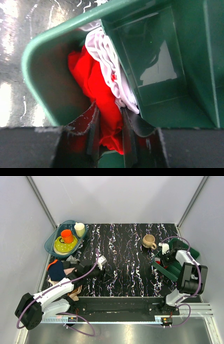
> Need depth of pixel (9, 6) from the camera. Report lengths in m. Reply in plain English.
Approximately 0.154 m.
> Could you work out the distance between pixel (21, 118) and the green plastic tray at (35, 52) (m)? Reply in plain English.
Just about 0.185 m.
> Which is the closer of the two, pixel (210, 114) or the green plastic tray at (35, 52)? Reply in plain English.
The green plastic tray at (35, 52), it seems.
